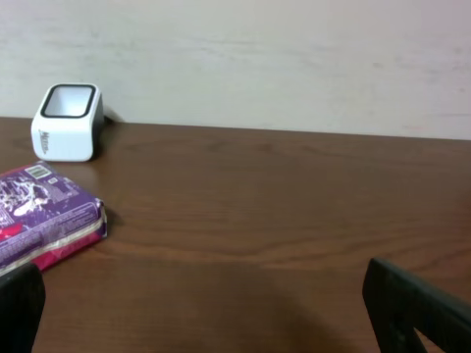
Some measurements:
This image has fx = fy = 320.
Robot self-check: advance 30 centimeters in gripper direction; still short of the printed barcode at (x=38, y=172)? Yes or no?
No
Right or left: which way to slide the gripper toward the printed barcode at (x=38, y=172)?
Left
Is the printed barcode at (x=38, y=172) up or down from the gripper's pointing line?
Down
